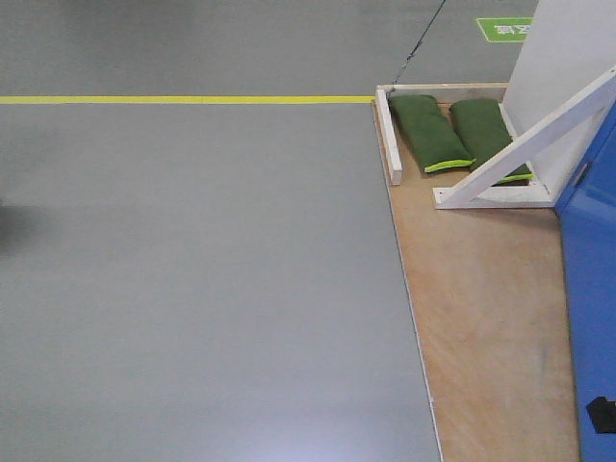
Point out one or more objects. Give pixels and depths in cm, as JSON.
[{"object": "white diagonal wooden brace", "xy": [492, 170], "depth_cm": 158.0}]
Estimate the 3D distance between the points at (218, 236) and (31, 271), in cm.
63.0
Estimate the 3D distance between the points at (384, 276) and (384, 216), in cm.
26.1
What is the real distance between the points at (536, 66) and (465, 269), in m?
0.820
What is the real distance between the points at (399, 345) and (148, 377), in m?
0.729
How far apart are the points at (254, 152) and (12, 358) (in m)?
1.109
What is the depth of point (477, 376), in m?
1.311
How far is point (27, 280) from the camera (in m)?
1.557
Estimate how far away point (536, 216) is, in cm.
169.5
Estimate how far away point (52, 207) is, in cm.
176.9
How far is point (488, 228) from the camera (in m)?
1.670
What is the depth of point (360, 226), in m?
1.681
